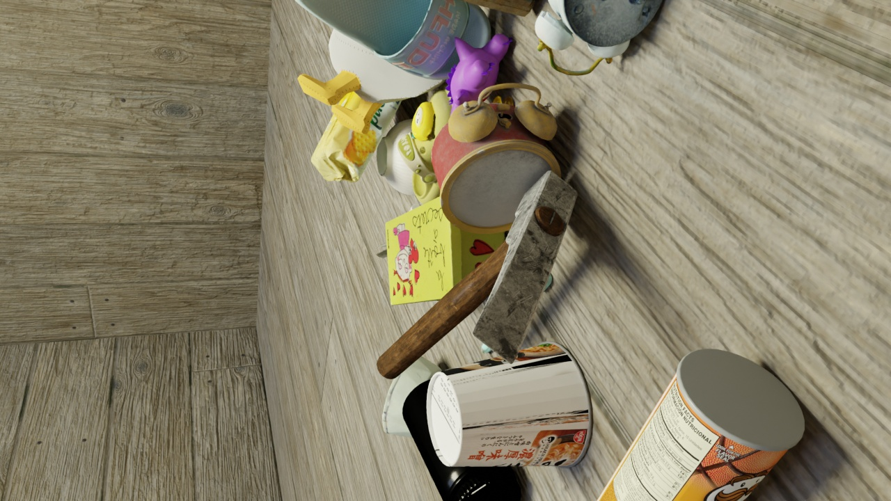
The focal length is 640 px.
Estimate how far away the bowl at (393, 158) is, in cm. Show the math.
Edges: (404, 120), (407, 195)
Actual size ~ 11.4 cm
Apparent size = sqrt((407 - 404)**2 + (195 - 120)**2) = 75 px
Depth = focal length * actual size / apparent size = 640 * 11.4 / 75 = 97.3 cm
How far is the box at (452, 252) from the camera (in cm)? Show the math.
Edges: (385, 239), (504, 239)
Actual size ~ 14.9 cm
Apparent size = 504 - 385 = 119 px
Depth = focal length * actual size / apparent size = 640 * 14.9 / 119 = 80.1 cm
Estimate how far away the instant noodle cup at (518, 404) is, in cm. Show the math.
Edges: (425, 408), (592, 408)
Actual size ~ 16.1 cm
Apparent size = 592 - 425 = 167 px
Depth = focal length * actual size / apparent size = 640 * 16.1 / 167 = 61.7 cm
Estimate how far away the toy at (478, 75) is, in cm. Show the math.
Edges: (458, 38), (458, 106)
Actual size ~ 7.5 cm
Apparent size = 106 - 38 = 68 px
Depth = focal length * actual size / apparent size = 640 * 7.5 / 68 = 70.6 cm
